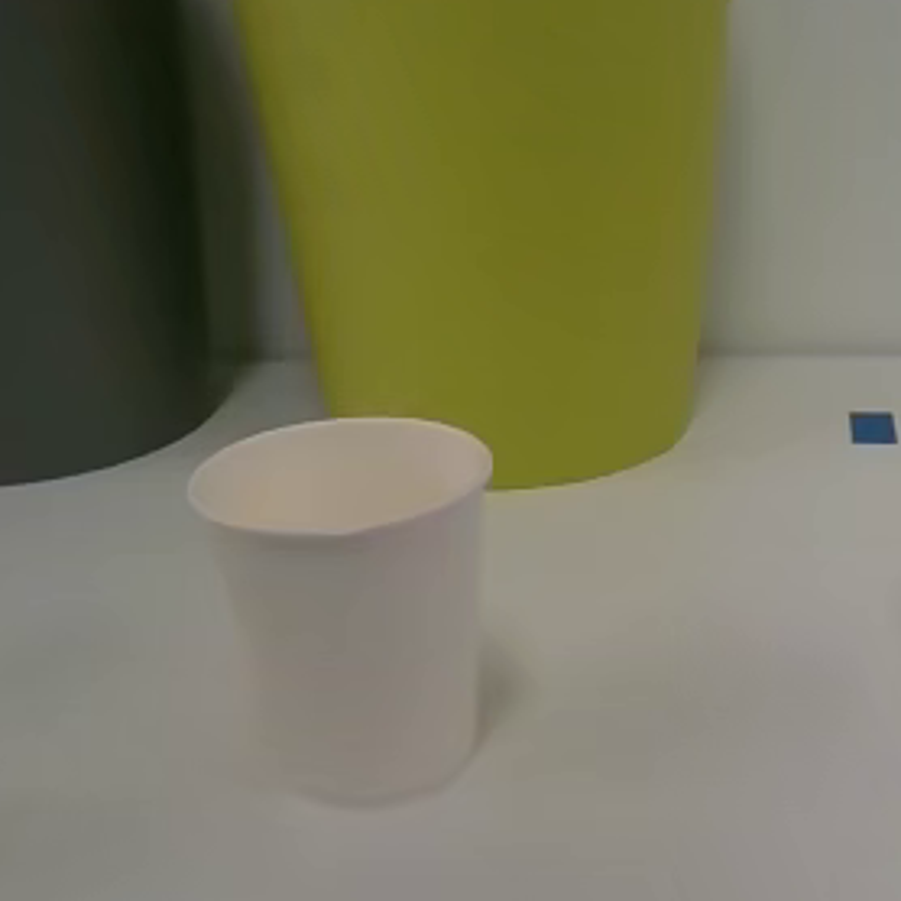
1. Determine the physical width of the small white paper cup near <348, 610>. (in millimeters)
Around 60 millimeters across.
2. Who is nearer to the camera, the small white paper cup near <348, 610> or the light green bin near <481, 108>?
The small white paper cup, I think.
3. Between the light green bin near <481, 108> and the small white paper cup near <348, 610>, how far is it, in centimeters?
Best guess: 22.1 centimeters.
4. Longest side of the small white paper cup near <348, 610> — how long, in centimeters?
It measures roughly 9.9 centimeters.
